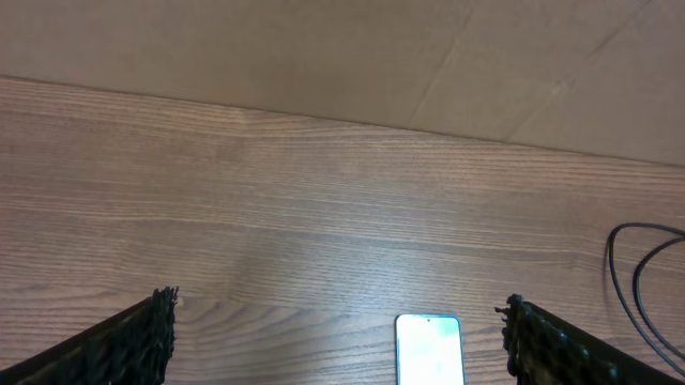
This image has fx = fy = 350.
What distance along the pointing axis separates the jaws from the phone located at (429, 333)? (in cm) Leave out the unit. 21.5
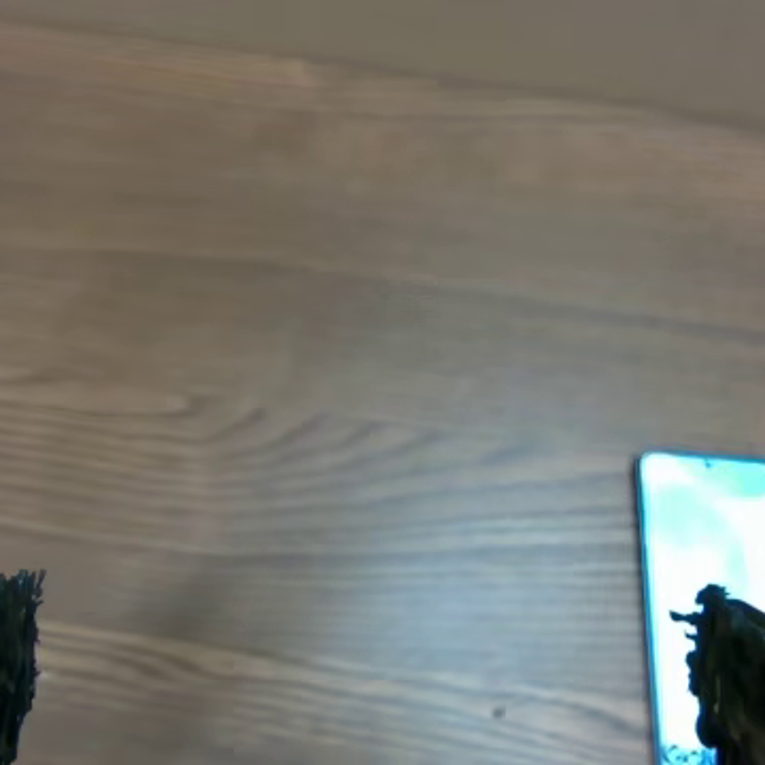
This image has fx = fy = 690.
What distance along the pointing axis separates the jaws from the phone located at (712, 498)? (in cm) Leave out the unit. 22.4
